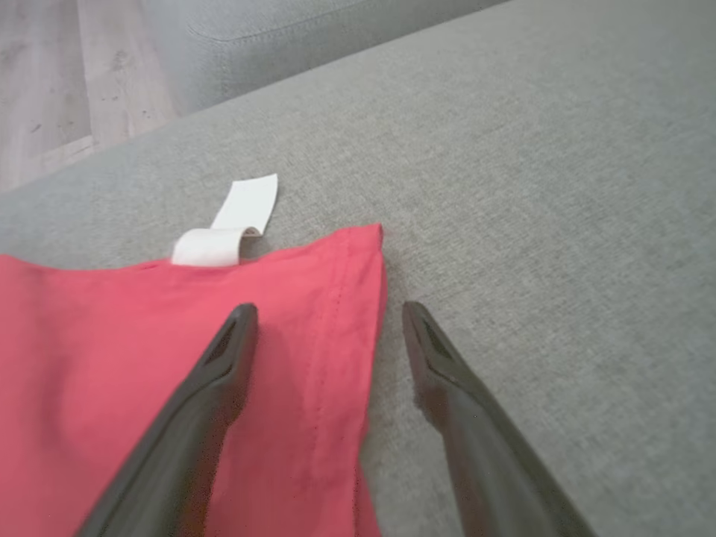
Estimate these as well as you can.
- Give the pixel coordinates of a red cloth. If something is missing from the image, reply "absent".
- (36, 359)
